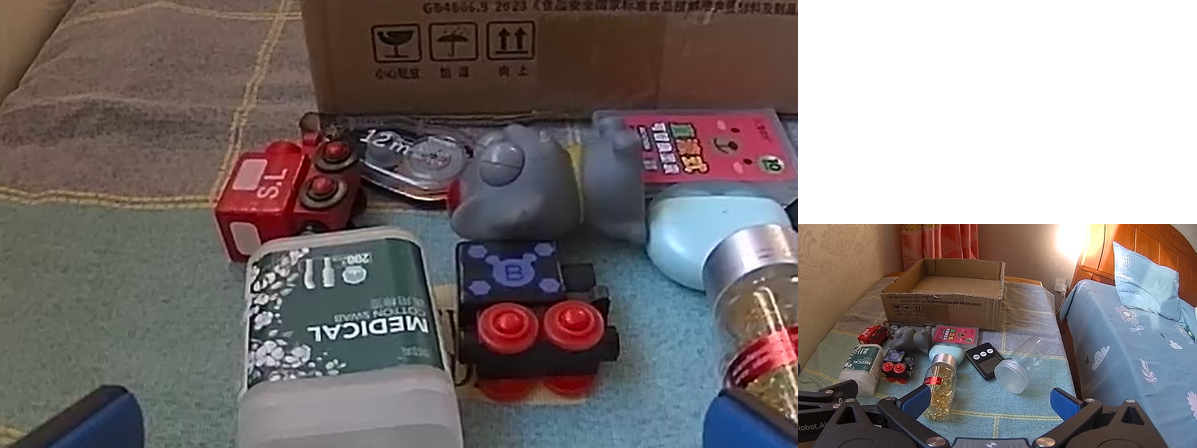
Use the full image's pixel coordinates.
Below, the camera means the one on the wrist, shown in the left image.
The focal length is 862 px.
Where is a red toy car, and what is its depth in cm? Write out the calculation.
Pixel: (286, 194)
Edge pixels: (215, 214), (358, 169)
Size in the image = sqrt((358 - 215)^2 + (214 - 169)^2) = 150 px
Real size: about 5.8 cm
Depth = focal length * real size / size in the image = 862 * 5.8 / 150 = 33.3 cm
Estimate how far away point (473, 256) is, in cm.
29.5
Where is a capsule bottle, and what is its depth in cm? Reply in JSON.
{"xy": [788, 330], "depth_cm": 24.3}
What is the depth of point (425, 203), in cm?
35.6
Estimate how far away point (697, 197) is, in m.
0.319
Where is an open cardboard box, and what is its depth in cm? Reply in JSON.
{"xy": [586, 35], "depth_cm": 35.7}
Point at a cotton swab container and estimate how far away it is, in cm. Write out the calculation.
Pixel: (344, 364)
Edge pixels: (244, 381), (450, 359)
Size in the image = sqrt((450 - 244)^2 + (381 - 359)^2) = 207 px
Real size: about 6.1 cm
Depth = focal length * real size / size in the image = 862 * 6.1 / 207 = 25.4 cm
